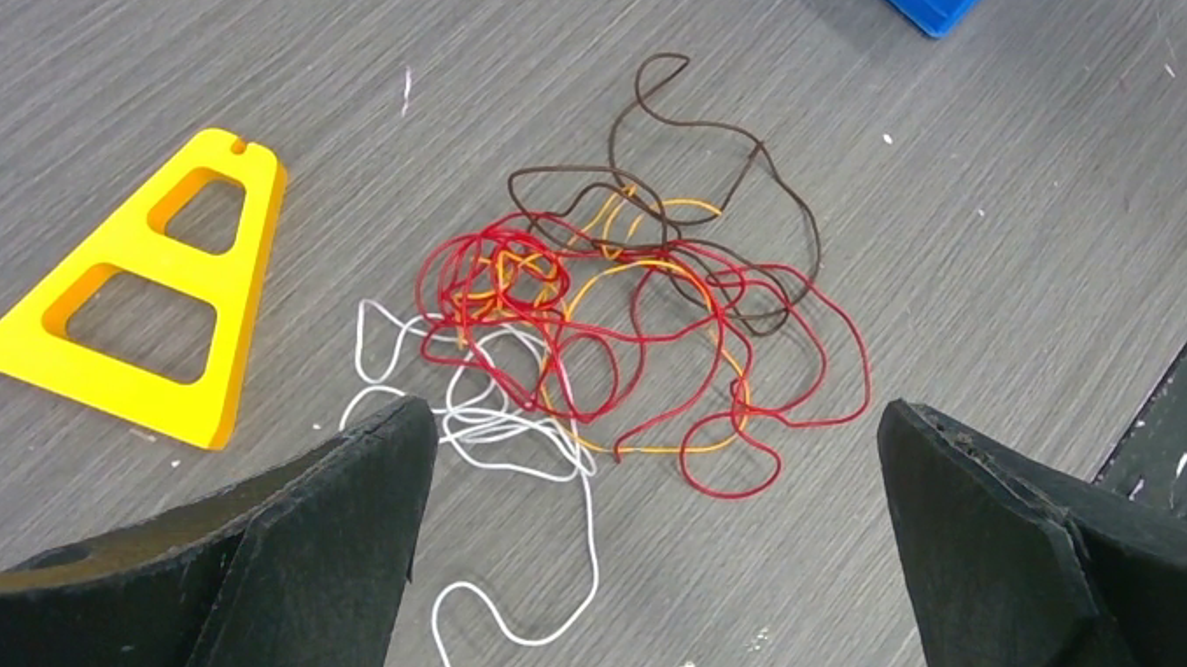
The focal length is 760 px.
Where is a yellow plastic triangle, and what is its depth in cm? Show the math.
Pixel: (25, 347)
Opposite edges: (96, 407), (201, 132)
Size in pixels = sqrt((201 - 96)^2 + (407 - 132)^2) = 294 px
Actual size ≈ 12.0 cm
Depth = focal length * actual size / size in pixels = 760 * 12.0 / 294 = 31.0 cm
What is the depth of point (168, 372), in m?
0.314
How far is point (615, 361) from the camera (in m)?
0.340
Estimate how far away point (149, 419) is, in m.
0.296
